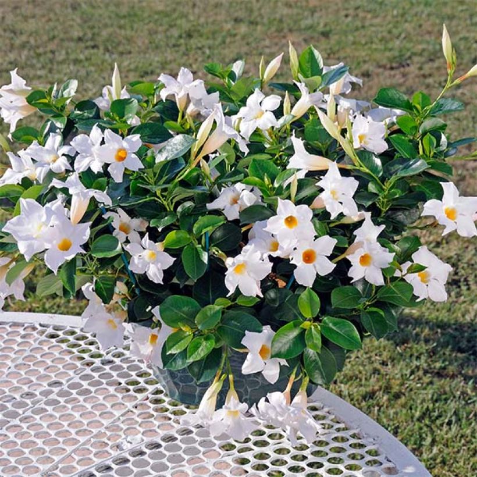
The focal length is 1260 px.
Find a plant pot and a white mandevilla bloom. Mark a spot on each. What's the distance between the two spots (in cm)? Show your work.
Plant pot: at (241, 383), depth ≈ 207.6 cm
White mandevilla bloom: at (64, 239), depth ≈ 183.7 cm
Gap in the image plane ≈ 35.1 cm
Depth gap = 207.6 − 183.7 = 23.9 cm
Distance = √(gap in the image plane² + depth gap²) = √(35.1² + 23.9²) = 42.5 cm
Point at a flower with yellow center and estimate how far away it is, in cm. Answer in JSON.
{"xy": [261, 355], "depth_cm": 186.8}
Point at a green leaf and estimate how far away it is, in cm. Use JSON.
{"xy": [237, 327], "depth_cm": 187.8}
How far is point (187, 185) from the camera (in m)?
1.950
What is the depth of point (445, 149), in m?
2.024
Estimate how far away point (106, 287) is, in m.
1.951
